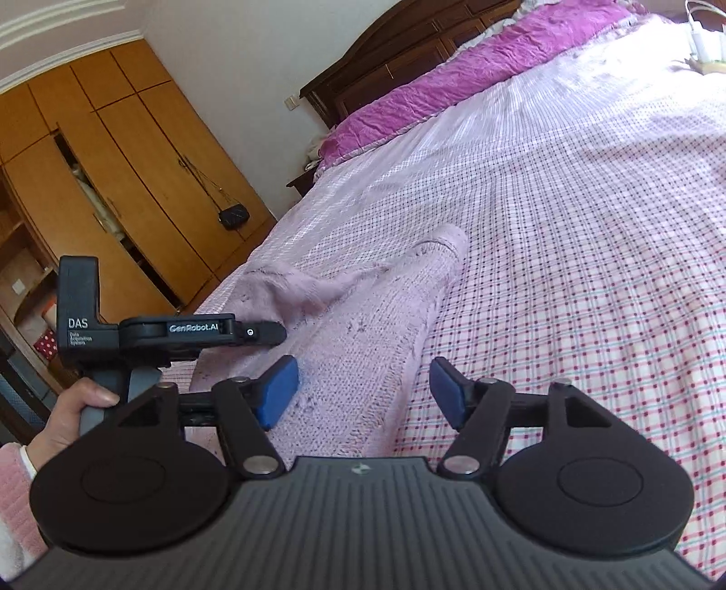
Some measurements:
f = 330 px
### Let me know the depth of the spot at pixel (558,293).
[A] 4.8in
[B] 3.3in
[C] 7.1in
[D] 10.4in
[C]

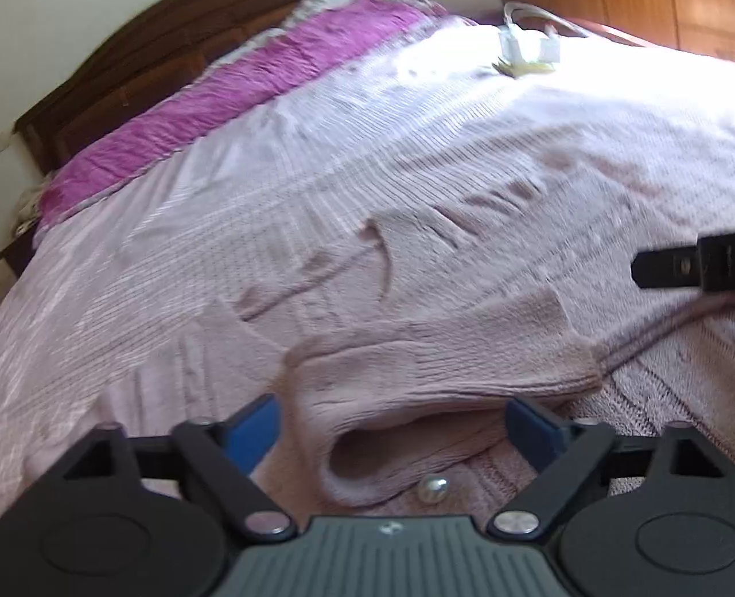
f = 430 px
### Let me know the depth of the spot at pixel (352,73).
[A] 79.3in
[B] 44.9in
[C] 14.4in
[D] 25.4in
[B]

